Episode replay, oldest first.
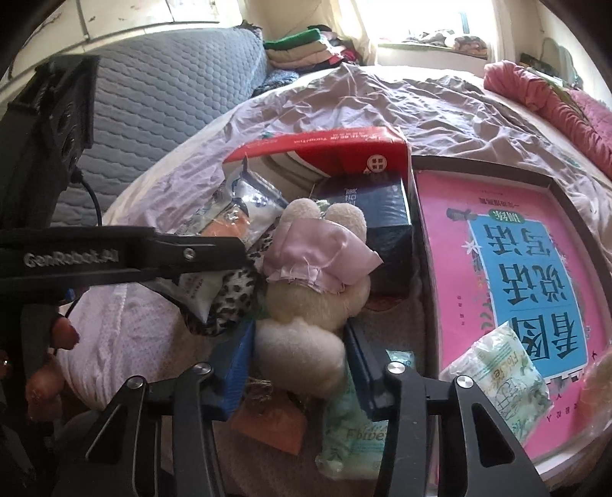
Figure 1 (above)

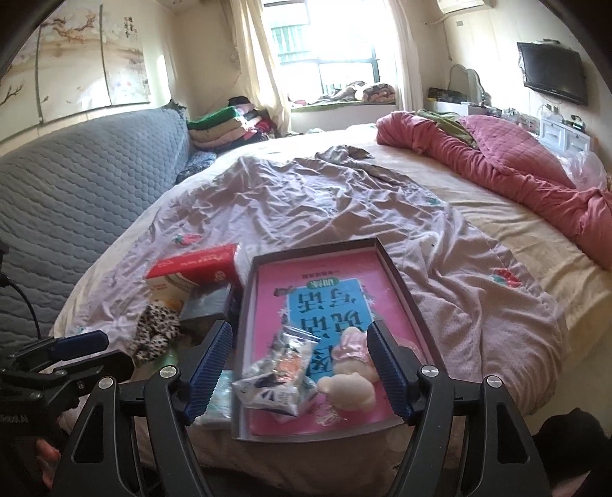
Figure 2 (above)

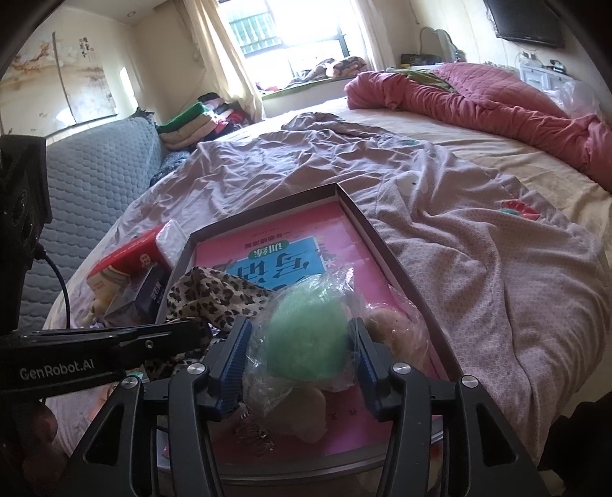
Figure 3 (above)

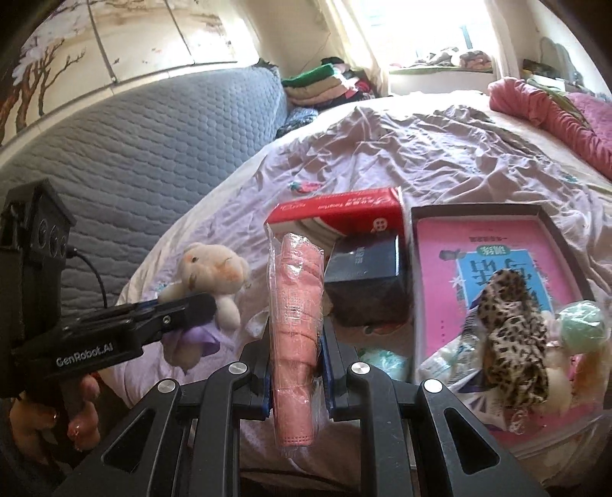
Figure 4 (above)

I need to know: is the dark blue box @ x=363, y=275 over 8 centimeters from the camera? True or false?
true
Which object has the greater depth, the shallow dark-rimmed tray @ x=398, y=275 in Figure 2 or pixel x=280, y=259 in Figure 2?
Pixel x=280, y=259 in Figure 2 is deeper.
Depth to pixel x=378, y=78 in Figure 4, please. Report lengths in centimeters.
179.4 centimeters from the camera.
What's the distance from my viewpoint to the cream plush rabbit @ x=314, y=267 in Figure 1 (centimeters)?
Somewhere near 11.0 centimeters.
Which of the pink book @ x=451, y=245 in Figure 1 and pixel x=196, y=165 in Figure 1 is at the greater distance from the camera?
Pixel x=196, y=165 in Figure 1 is the more distant one.
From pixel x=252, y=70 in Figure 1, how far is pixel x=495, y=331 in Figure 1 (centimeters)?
Best guess: 153.9 centimeters.
